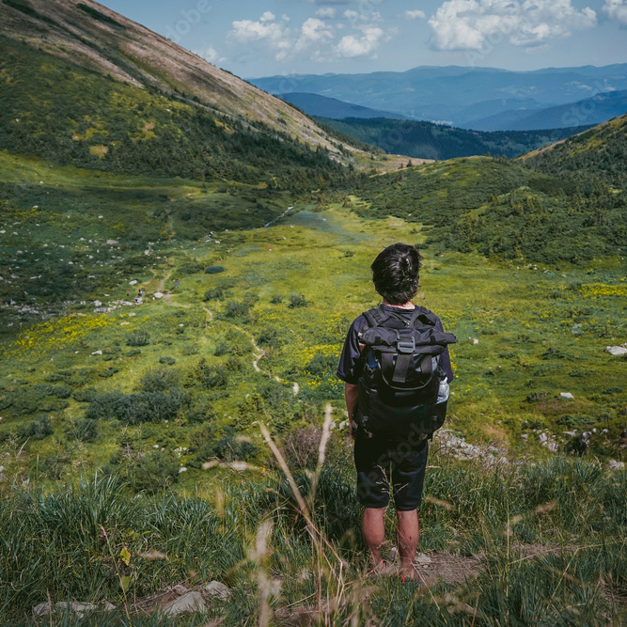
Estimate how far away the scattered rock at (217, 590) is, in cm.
300.5
